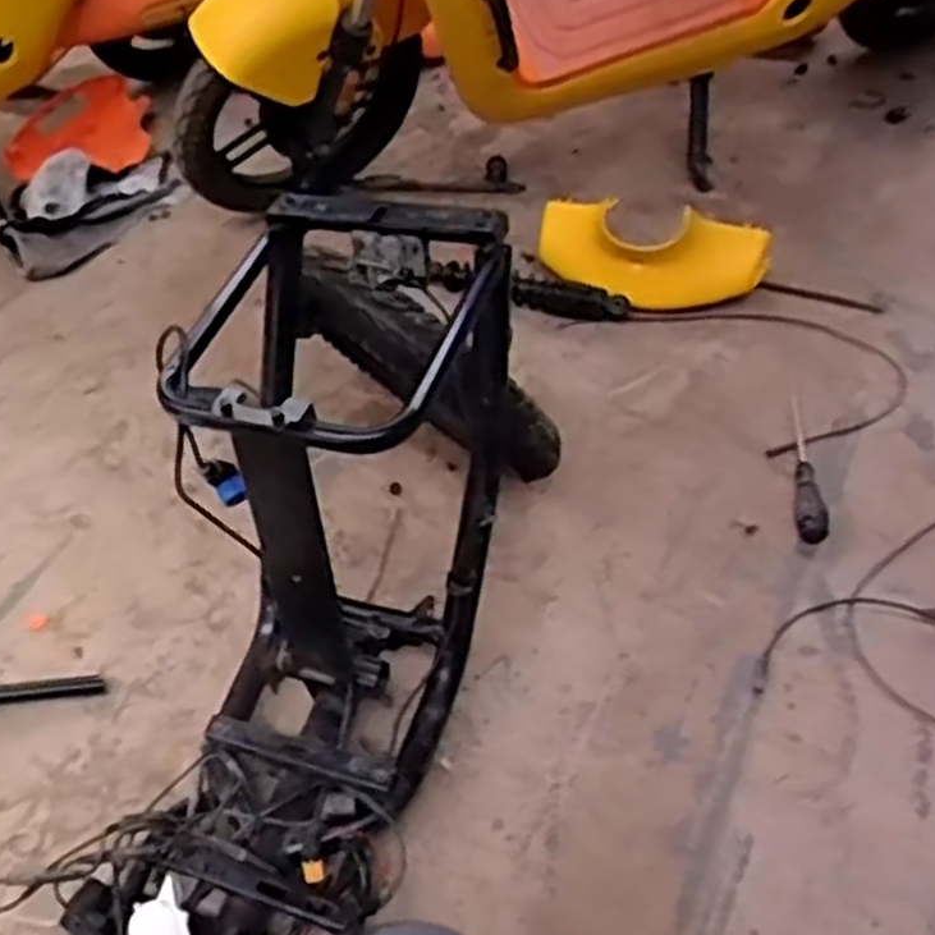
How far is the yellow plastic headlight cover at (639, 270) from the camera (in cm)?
138.2
